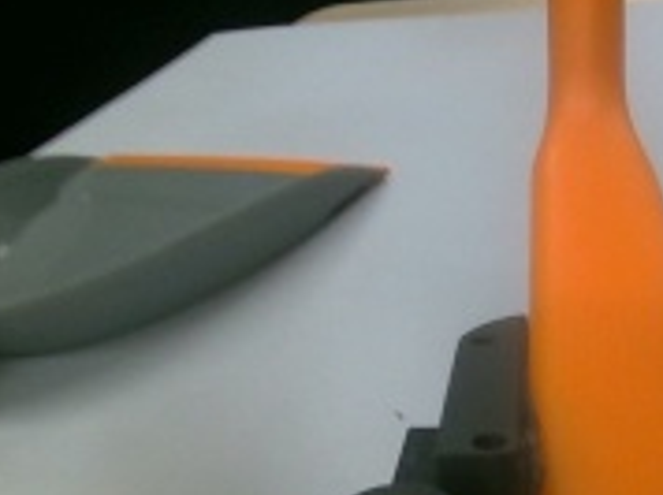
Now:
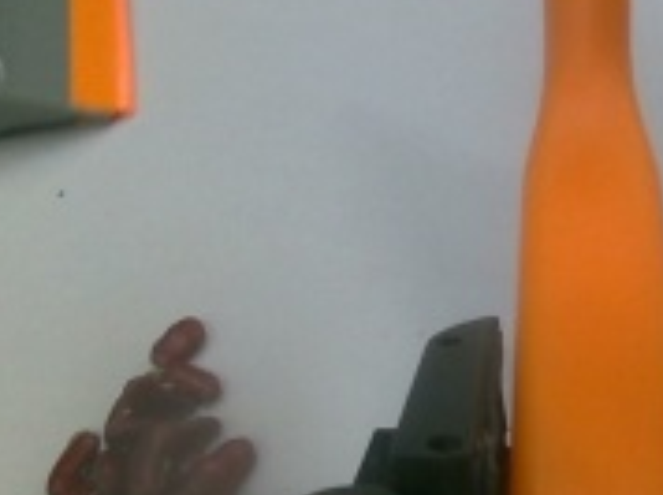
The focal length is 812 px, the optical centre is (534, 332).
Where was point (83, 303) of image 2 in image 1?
out of view
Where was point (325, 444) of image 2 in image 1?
out of view
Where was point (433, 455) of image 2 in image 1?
on the gripper
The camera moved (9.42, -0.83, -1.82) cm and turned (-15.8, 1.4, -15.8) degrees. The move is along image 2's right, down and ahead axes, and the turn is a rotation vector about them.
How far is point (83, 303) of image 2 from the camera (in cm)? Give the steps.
Match in image 1: out of view, so can't triangulate
Depth ≈ 19.9 cm
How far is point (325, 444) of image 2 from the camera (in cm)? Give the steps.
Match in image 1: out of view, so can't triangulate
Depth ≈ 17.3 cm
